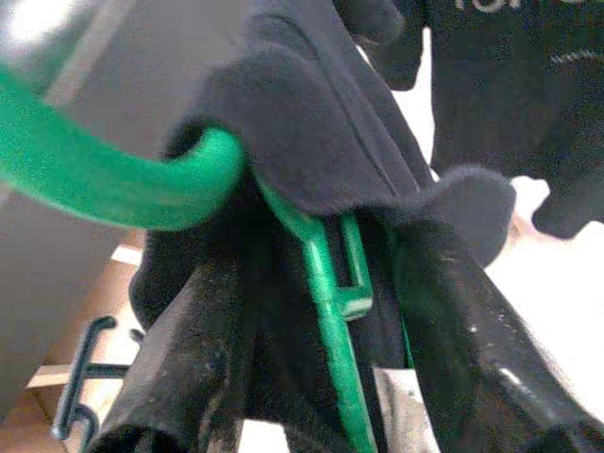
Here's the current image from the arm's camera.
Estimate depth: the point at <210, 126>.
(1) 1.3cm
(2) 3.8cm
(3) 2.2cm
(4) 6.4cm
(4) 6.4cm
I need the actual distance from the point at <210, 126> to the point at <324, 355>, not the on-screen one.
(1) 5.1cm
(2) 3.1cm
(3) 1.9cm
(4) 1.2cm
(1) 5.1cm
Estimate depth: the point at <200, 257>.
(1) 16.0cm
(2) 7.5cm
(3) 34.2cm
(2) 7.5cm
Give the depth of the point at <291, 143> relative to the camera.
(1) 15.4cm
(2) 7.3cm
(2) 7.3cm
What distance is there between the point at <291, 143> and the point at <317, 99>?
1.7cm
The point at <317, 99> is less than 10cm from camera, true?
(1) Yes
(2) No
(1) Yes
